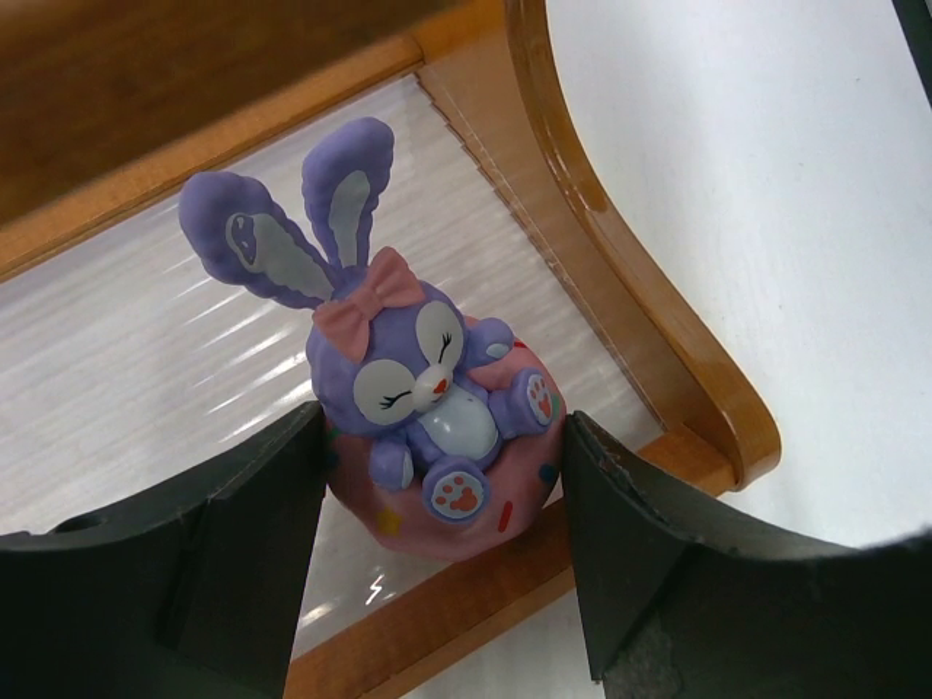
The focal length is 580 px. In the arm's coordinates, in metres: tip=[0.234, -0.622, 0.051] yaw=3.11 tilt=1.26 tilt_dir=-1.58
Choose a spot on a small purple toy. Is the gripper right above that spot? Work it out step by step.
Small purple toy: at (393, 350)
Spot straight below the gripper: (443, 421)
Error right in the picture ≈ -0.004 m
Error up in the picture ≈ 0.003 m
Picture right, in the arm's axes = (cos(yaw), sin(yaw)) = (cos(3.11), sin(3.11)) = (-1.000, 0.032)
Picture up, in the arm's axes = (-sin(yaw), cos(yaw)) = (-0.032, -1.000)
Move = error right × picture right + error up × picture up = -0.004 × (-1.000, 0.032) + 0.003 × (-0.032, -1.000) = (0.004, -0.003) m
Target = tip + move = (0.234, -0.622) + (0.004, -0.003) = (0.238, -0.625) m
Length of the move = √(0.004² + (-0.003)²) = 0.005 m
Lined up (within 0.02 m)? 0.005 < 0.02, so yes
